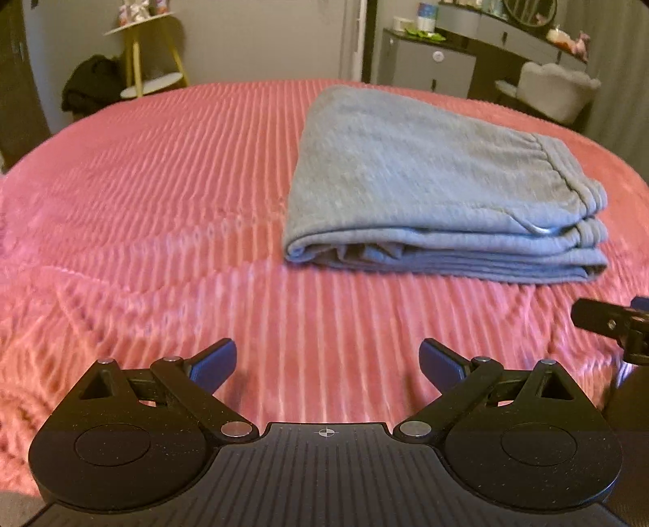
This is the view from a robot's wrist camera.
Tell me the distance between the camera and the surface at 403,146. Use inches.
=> 10.9 inches
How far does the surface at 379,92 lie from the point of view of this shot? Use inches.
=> 12.8 inches
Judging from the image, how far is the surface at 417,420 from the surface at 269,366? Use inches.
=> 5.2 inches
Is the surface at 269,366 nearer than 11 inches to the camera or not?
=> Yep
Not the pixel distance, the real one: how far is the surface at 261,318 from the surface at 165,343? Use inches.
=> 2.8 inches
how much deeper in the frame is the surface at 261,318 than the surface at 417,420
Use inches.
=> 5.4 inches
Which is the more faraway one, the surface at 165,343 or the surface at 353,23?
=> The surface at 353,23
